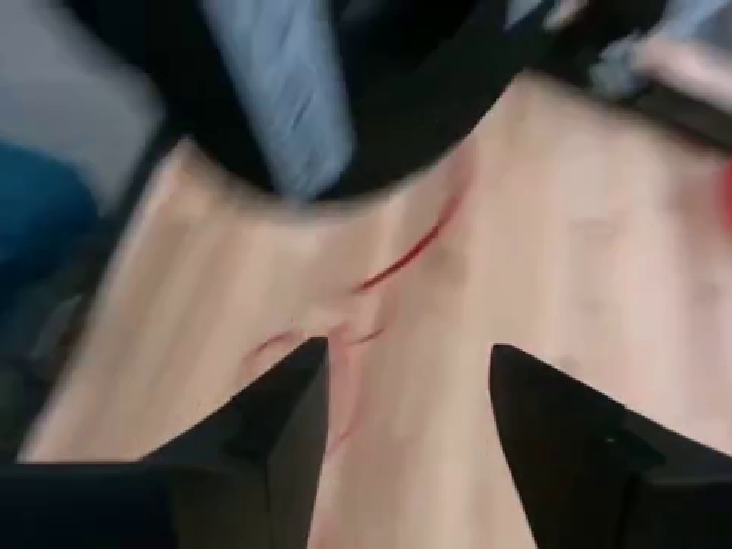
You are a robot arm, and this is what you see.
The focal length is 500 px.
Point (715, 183) has a depth from the camera of 57.7 cm.
The camera depth at point (595, 346) is 44.3 cm.
The depth of point (261, 436) is 6.3 cm.
Point (261, 436) and point (35, 439) sit about 31.3 cm from each other.
